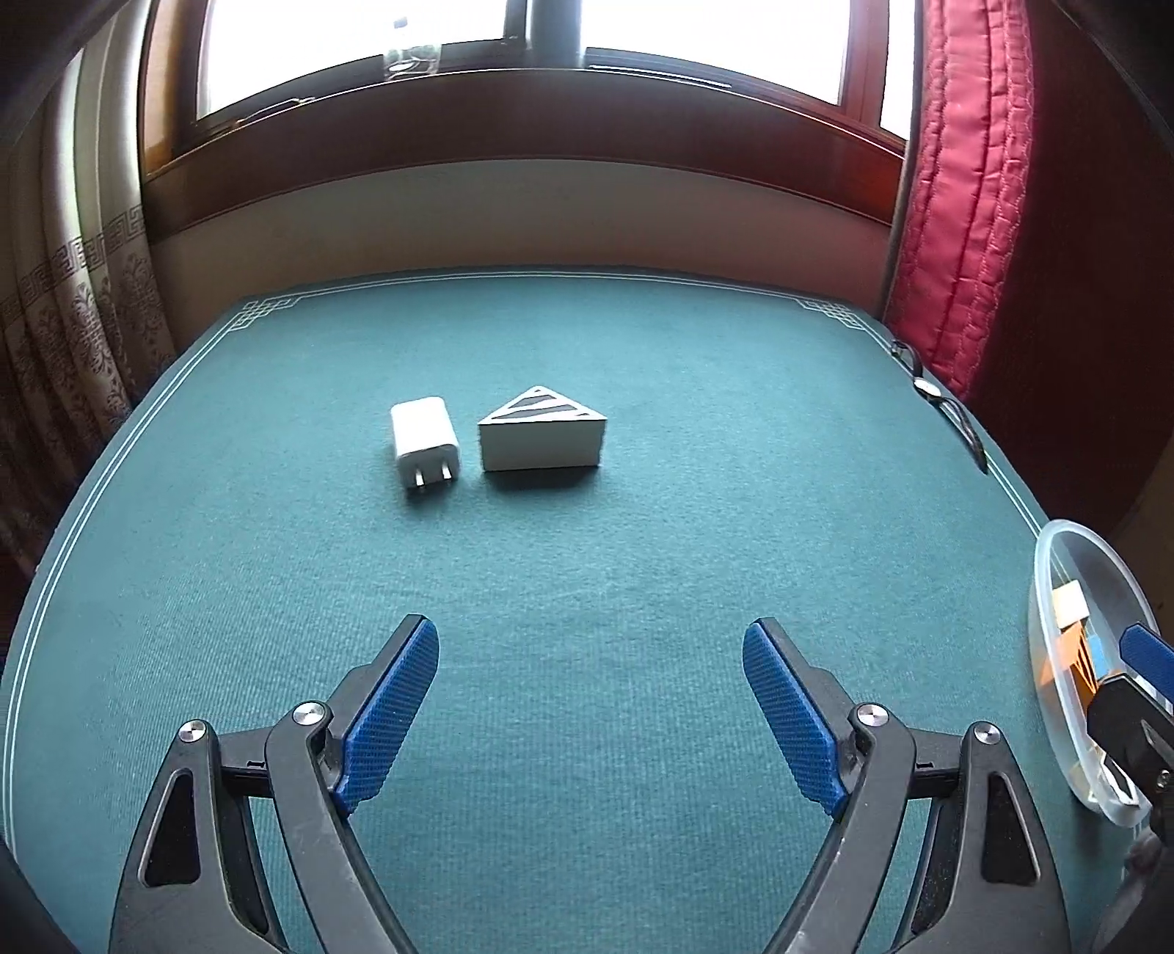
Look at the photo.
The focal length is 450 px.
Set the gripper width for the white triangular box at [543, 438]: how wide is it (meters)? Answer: 0.041 m or so.
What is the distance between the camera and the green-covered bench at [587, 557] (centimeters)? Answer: The green-covered bench at [587, 557] sits about 18.7 cm away.
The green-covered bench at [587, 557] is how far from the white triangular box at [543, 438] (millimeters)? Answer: I get 59 mm.
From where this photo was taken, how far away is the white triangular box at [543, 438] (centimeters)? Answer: I'd estimate 20.6 cm.
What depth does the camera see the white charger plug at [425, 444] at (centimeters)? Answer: Estimated at 19.5 cm.
